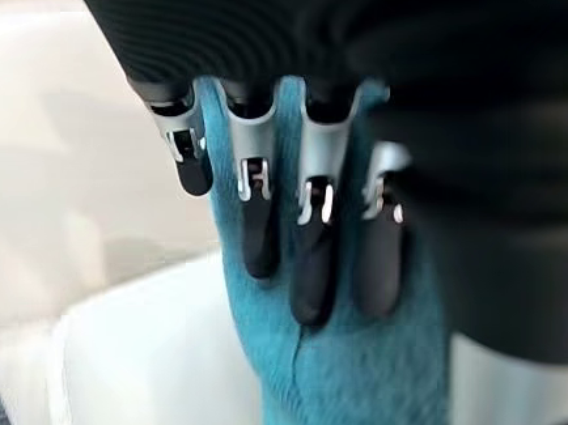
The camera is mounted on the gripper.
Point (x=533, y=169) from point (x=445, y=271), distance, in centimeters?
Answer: around 1.9 cm
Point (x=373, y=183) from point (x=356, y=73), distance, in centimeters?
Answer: around 3.6 cm
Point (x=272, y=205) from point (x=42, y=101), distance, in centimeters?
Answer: around 19.1 cm
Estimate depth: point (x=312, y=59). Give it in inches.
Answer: around 2.9 in
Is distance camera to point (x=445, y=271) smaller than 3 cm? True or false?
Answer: false
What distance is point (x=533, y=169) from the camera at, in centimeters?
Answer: around 4.6 cm
